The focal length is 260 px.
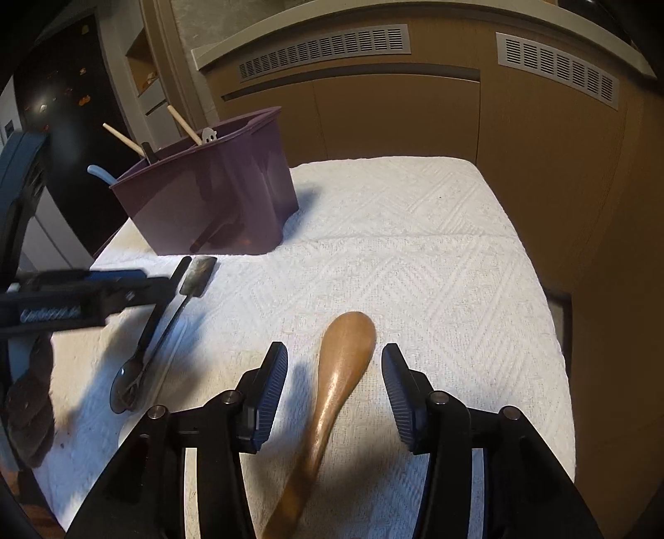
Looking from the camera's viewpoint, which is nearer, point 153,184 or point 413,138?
point 153,184

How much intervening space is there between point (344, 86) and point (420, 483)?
746mm

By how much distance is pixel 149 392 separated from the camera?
141mm

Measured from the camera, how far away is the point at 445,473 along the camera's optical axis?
4.4cm

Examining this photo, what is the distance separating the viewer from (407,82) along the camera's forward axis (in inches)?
17.25

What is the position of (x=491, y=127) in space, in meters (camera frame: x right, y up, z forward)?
(0.350, 0.342, 0.407)

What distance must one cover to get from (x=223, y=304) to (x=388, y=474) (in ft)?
0.532

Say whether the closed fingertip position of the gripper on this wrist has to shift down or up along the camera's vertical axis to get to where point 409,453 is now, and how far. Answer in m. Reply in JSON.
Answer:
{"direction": "down", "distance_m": 0.048}

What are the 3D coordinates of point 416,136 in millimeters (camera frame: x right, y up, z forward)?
(208, 361, 536)

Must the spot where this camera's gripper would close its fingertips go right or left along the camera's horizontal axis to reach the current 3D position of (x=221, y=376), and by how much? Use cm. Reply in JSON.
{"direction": "left", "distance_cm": 7.3}

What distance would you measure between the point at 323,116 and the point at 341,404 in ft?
2.432

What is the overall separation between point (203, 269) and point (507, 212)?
675 millimetres

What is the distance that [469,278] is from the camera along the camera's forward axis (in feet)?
0.529

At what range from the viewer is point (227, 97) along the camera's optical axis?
726 mm

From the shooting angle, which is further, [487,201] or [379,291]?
[487,201]

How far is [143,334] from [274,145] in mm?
196

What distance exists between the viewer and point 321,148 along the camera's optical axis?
0.724 m

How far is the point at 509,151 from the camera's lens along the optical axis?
421mm

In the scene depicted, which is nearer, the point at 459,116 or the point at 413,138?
the point at 459,116

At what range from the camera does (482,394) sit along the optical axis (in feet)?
0.365

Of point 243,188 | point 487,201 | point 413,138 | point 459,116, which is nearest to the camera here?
point 243,188

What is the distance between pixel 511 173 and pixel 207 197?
24.39 inches

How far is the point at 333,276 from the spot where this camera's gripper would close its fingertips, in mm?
67

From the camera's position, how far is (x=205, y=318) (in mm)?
179

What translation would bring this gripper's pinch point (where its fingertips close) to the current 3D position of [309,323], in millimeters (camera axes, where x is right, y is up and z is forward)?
(-16, 10, 33)

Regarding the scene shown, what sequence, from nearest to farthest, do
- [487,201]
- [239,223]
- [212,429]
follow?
[212,429] < [239,223] < [487,201]

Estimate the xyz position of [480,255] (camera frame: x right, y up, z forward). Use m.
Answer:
(0.113, 0.020, 0.172)
